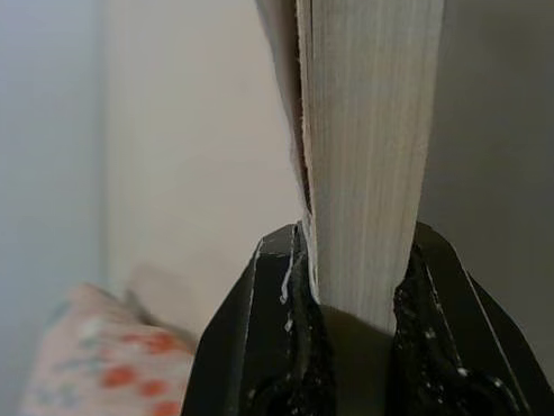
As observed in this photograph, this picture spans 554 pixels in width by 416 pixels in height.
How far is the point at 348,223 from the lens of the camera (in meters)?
0.064

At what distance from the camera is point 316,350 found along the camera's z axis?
0.064 metres

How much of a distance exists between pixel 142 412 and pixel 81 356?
0.433 ft

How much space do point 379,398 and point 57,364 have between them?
1.553 ft

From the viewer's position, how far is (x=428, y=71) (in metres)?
0.058

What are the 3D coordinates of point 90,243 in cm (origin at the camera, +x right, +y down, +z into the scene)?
(-34.0, 6.4, 85.9)

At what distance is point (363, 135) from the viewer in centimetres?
6.0

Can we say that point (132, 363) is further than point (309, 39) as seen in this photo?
Yes

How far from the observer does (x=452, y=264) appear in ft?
0.240

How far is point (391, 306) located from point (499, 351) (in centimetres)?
1.6

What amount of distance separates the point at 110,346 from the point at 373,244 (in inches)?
17.29

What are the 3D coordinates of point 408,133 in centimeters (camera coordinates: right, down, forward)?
(1.8, -1.0, 6.0)

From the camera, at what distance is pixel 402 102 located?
59 mm

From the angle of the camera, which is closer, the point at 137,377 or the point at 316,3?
the point at 316,3

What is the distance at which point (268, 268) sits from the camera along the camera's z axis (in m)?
0.076

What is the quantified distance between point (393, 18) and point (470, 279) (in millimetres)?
41

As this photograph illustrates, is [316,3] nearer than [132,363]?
Yes

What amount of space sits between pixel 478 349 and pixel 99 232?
0.876m

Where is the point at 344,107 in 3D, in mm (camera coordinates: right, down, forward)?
(9, -13, 60)

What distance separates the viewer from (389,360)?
0.072 m

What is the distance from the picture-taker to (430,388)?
0.203ft
